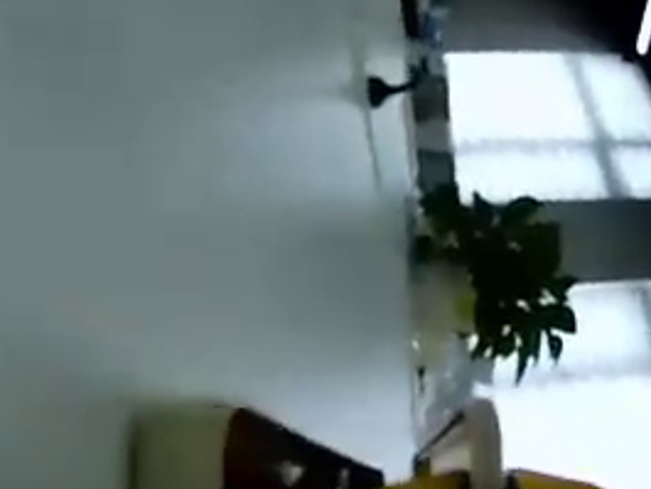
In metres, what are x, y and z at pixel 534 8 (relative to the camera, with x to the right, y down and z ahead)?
(1.891, -2.330, 4.325)

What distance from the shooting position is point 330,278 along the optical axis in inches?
16.53

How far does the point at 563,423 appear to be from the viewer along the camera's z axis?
7.773 ft

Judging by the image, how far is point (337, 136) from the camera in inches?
18.49

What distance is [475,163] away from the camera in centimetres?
345.3

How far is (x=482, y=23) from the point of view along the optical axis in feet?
14.030

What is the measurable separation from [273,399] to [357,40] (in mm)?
452

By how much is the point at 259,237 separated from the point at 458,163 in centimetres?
340.5

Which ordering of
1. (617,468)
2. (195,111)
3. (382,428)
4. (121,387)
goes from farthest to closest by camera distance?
(617,468) → (382,428) → (195,111) → (121,387)

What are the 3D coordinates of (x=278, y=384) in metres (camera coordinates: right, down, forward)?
(-0.028, 0.074, 0.273)

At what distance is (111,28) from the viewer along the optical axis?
0.452 ft

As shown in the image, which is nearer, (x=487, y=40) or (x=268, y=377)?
(x=268, y=377)

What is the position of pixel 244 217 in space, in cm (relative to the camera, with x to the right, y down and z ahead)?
(-4.0, -1.3, 24.9)

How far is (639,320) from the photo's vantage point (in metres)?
2.549

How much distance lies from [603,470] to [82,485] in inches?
107.73

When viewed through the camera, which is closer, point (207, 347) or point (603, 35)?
point (207, 347)

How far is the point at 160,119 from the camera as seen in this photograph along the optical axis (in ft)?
0.566

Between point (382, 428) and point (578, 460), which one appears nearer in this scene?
point (382, 428)

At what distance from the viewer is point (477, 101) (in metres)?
3.787

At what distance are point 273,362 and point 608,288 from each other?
297.0 cm

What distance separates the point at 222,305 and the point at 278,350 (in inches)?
2.91

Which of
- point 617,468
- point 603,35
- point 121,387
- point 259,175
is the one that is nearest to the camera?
point 121,387

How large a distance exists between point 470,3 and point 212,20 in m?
4.981
